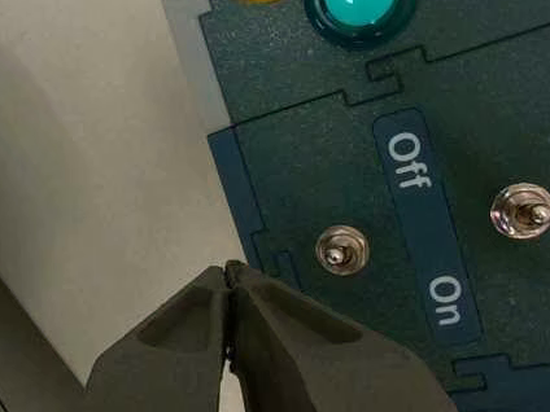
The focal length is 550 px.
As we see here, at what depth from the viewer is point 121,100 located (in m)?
0.28

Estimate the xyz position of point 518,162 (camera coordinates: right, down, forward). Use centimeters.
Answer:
(6.9, -1.3, 17.2)

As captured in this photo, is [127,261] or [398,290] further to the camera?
[127,261]

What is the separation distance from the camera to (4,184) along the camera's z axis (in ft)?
1.00

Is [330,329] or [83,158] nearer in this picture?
[330,329]

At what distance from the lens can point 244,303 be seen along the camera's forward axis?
0.12 metres

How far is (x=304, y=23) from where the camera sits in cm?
17.2

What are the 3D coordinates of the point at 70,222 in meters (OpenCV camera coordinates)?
(-0.117, 0.009, 0.302)

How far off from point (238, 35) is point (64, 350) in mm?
238

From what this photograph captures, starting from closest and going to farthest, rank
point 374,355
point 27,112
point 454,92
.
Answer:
1. point 374,355
2. point 454,92
3. point 27,112

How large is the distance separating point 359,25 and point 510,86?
0.05m

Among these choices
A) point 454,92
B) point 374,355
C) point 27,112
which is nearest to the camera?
point 374,355

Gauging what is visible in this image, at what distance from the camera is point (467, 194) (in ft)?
0.58

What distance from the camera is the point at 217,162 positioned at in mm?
188

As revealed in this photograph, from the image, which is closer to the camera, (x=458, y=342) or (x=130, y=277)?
(x=458, y=342)

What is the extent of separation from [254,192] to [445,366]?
0.08 metres

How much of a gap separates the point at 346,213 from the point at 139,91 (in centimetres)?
14.4

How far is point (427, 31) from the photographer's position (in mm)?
167

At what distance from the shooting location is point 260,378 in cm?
11.2

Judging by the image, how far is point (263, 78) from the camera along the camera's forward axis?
178mm

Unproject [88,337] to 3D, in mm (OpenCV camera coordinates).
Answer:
(-111, 79, 319)

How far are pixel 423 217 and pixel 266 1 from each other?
0.08m

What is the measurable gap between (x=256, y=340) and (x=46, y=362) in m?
0.45
